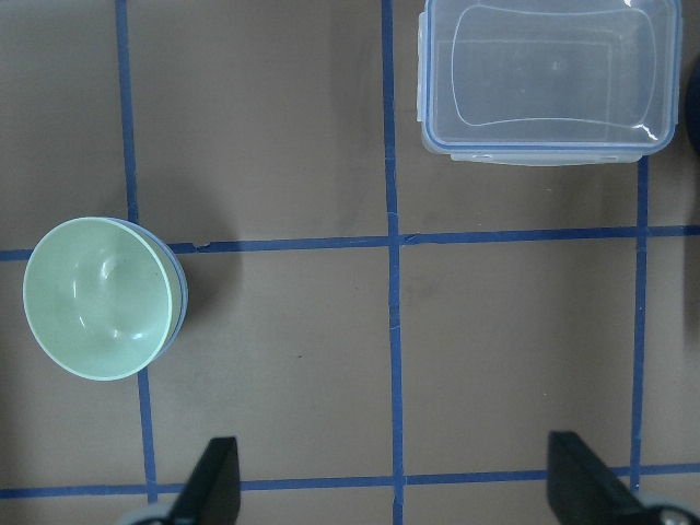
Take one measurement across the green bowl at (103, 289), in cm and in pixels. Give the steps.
True size ≈ 13.7 cm
Edge pixels: (29, 259), (171, 339)
Size in pixels = √((171 − 29)² + (339 − 259)²) = 163 px
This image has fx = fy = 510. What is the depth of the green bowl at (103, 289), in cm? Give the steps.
Distance from the camera = focal length × true size ÷ size in pixels = 510 × 13.7 ÷ 163 = 42.9 cm
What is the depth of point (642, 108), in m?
0.399
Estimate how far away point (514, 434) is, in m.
0.503
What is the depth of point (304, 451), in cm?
50.4
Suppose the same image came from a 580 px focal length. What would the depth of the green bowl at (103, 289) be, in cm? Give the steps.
Distance from the camera = focal length × true size ÷ size in pixels = 580 × 13.7 ÷ 163 = 48.7 cm
